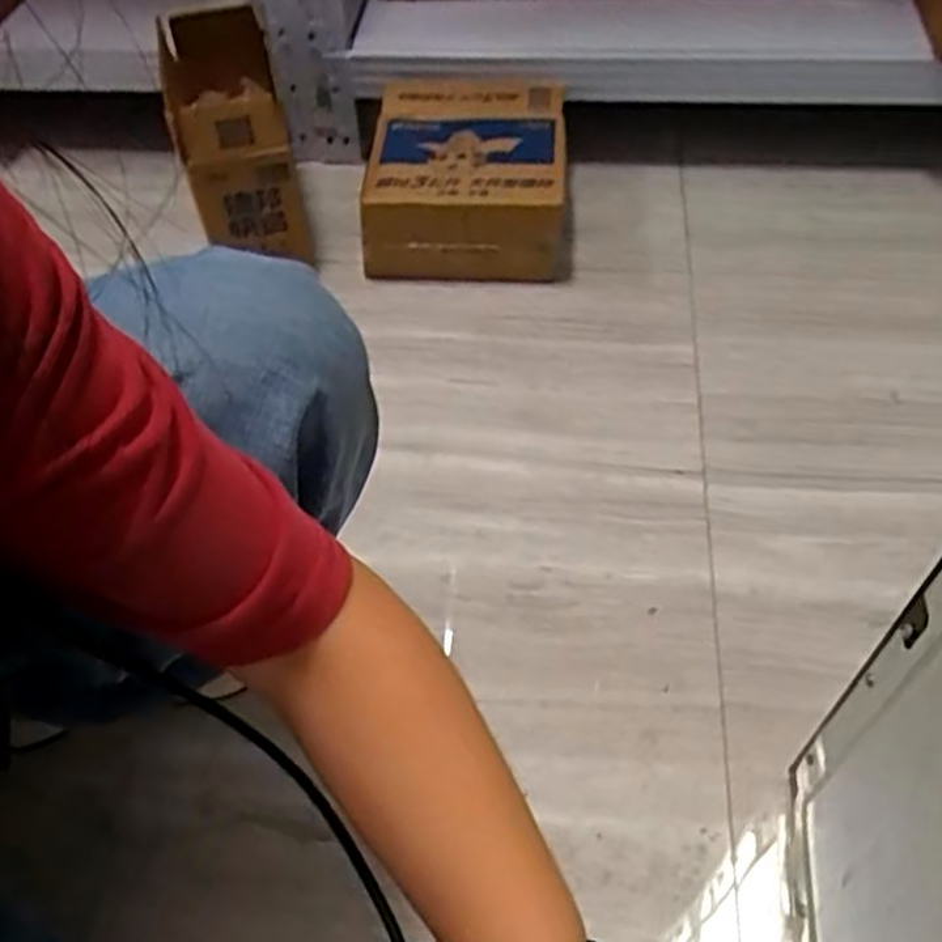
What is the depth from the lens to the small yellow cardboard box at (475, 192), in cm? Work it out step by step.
Edge pixels: (362, 182), (567, 182)
True size across the view ≈ 21.2 cm
Size in pixels = 567 − 362 = 205 px
Focal length ≈ 900 px
Depth = focal length × true size ÷ size in pixels = 900 × 21.2 ÷ 205 = 93.1 cm
